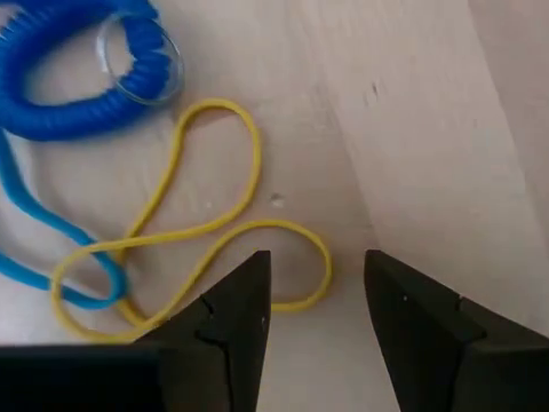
Can you tell how far the blue coil at x=44, y=24 is from the camera, in cm?
10.6 centimetres
For the tool to point directly at the blue coil at x=44, y=24, does it move up or down in the camera picture?
up
Do I correct left or right to get aligned with the blue coil at x=44, y=24?
left
